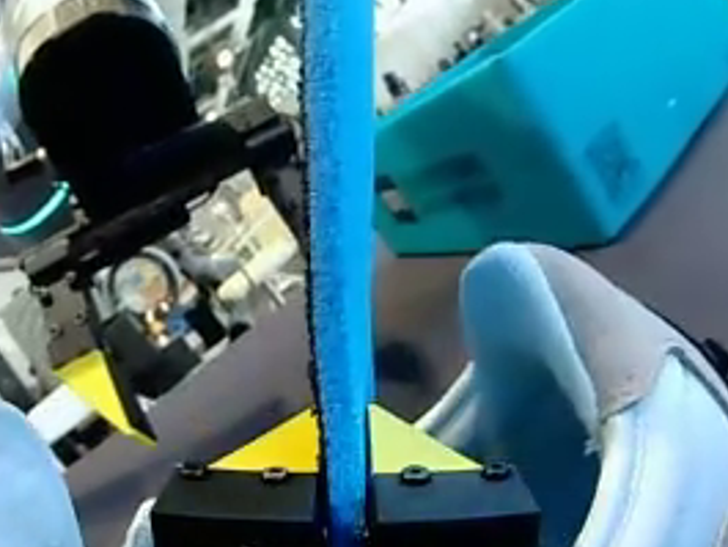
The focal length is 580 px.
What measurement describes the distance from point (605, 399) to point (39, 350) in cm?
335.7

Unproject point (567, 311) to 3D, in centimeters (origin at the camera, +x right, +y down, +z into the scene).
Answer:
(4.0, 0.8, 10.9)

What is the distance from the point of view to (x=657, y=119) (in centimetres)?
36.9

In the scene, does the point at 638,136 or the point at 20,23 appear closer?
the point at 20,23

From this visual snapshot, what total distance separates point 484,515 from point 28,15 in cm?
33.6

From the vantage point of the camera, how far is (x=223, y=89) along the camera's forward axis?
7143mm

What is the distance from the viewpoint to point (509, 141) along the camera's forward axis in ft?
1.200

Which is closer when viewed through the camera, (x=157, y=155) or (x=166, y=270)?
(x=157, y=155)

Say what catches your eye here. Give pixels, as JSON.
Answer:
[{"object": "insole", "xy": [339, 72]}]

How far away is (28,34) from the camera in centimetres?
18.7

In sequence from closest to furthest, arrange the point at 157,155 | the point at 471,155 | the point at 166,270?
1. the point at 157,155
2. the point at 471,155
3. the point at 166,270

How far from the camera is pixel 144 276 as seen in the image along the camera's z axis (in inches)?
122.65

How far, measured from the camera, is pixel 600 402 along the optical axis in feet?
0.318

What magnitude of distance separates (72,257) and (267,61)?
7.282 m

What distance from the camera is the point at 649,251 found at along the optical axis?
31.3 centimetres

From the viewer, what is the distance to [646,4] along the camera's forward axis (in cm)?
37.0

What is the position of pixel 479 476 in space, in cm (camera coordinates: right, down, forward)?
(1.9, 3.3, 8.8)

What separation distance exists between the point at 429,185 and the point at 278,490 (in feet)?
1.409
